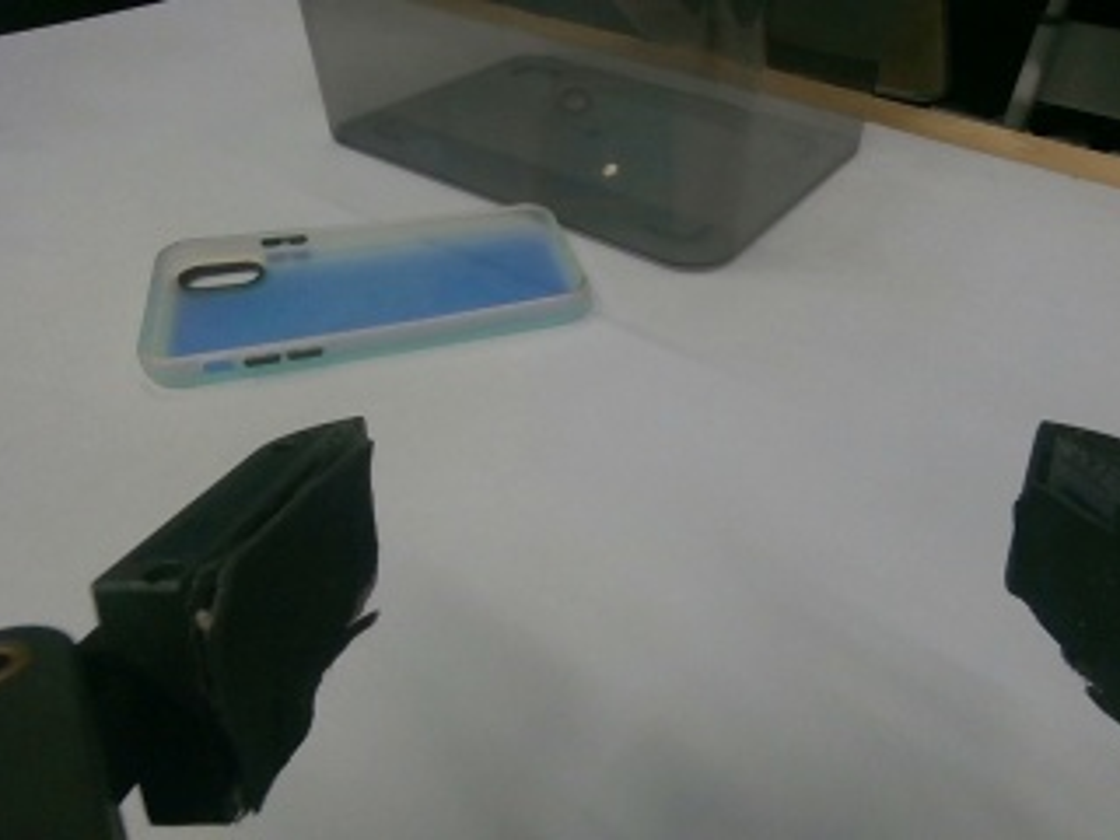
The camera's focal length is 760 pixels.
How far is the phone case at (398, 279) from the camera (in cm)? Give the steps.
Real size: about 15.3 cm
Edges: (145, 320), (570, 252)
Apparent size = sqrt((570 - 145)^2 + (320 - 252)^2) = 430 px
Distance from the camera = focal length * real size / apparent size = 760 * 15.3 / 430 = 27.0 cm
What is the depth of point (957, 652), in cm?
17.4
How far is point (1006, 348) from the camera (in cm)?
26.1
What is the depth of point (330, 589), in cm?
8.0
